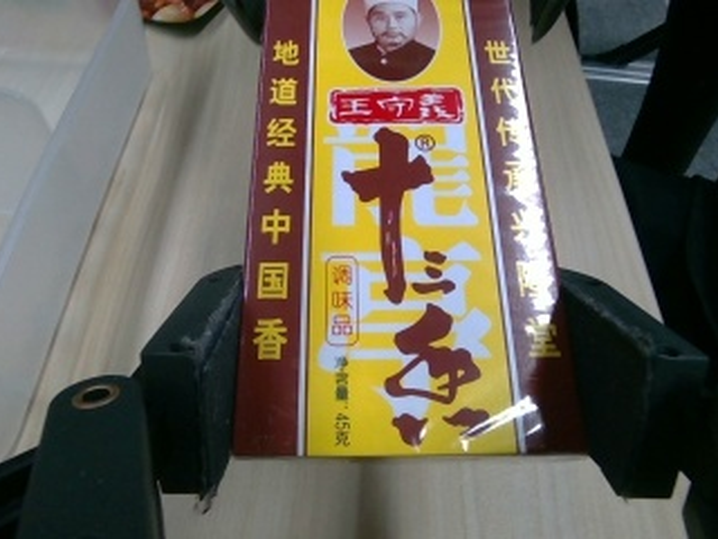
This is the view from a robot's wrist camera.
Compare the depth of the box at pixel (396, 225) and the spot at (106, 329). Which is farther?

The spot at (106, 329).

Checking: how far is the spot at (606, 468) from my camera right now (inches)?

Around 2.8 inches.

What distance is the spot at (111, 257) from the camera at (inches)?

Around 7.6 inches.

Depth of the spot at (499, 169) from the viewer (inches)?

Around 3.5 inches.

